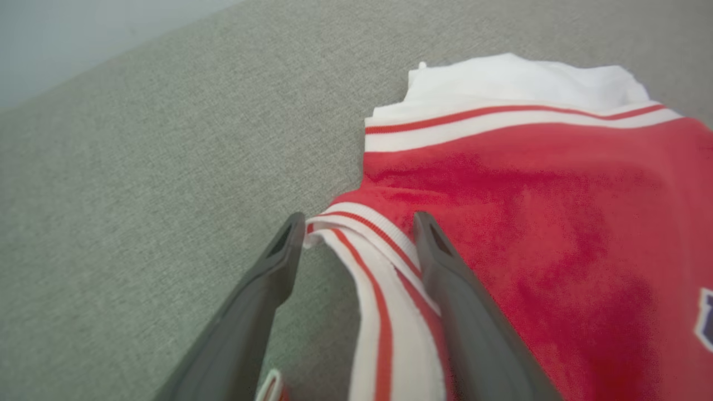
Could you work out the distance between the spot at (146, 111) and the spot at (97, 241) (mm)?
It comes to 79 millimeters.
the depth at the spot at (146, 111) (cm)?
Close to 15.2 centimeters.
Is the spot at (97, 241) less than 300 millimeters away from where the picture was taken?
Yes.
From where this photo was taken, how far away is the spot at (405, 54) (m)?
I'd say 0.177 meters.
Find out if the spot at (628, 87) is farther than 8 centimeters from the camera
Yes.
